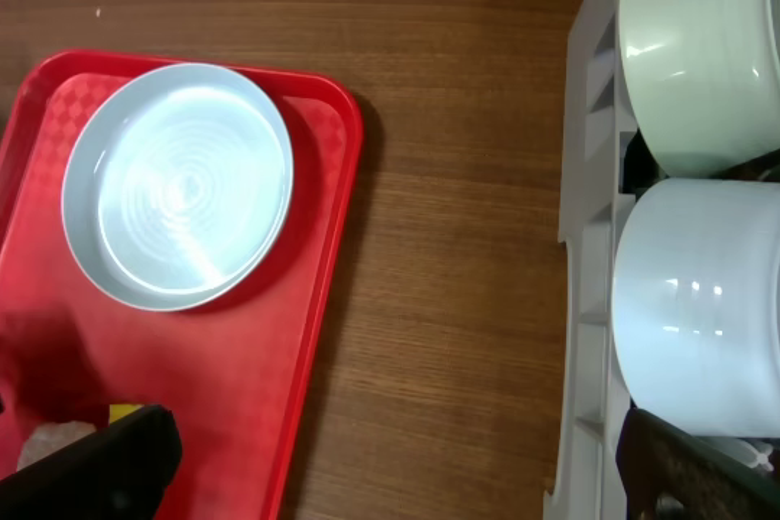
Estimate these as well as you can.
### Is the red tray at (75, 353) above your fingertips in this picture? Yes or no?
Yes.

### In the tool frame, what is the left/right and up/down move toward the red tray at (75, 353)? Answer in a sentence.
It's 24.3 cm left and 14.1 cm down.

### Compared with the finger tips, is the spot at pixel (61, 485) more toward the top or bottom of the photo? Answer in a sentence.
The spot at pixel (61, 485) is nearer the bottom of the photo than the finger tips.

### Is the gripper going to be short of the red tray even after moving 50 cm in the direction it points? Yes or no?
No

